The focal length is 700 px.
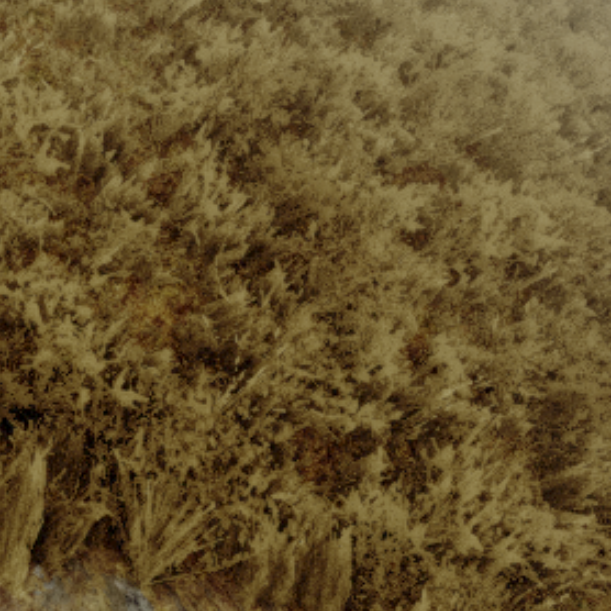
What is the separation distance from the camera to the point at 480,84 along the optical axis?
5980 millimetres

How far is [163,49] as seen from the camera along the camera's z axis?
4379 mm

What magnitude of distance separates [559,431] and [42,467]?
3369mm

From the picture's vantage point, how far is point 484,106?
6130 mm

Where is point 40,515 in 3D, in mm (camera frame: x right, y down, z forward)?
(-919, 712, 2418)

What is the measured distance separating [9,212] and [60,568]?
58.5 inches

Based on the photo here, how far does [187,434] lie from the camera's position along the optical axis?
9.29 feet

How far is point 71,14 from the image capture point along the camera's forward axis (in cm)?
388

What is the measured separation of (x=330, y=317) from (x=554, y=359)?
68.5 inches

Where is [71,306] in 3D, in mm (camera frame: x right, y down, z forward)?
(-975, 4, 2821)

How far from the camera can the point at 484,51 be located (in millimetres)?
5873

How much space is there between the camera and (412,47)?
6.10m

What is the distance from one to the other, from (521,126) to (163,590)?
4.72 metres

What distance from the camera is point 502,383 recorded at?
15.6 feet

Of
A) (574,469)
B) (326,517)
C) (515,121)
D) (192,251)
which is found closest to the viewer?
(326,517)

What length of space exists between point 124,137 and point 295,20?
255cm

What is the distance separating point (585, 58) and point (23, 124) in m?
6.15

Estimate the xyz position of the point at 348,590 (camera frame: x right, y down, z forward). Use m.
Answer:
(0.14, 1.19, 3.35)

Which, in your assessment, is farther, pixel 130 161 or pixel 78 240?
pixel 130 161

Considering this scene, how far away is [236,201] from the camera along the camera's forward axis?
3.74 meters

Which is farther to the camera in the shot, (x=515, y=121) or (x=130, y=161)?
(x=515, y=121)

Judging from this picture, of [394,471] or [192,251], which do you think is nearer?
[192,251]

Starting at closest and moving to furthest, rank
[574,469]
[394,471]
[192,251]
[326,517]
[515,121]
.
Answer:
[326,517]
[192,251]
[394,471]
[574,469]
[515,121]
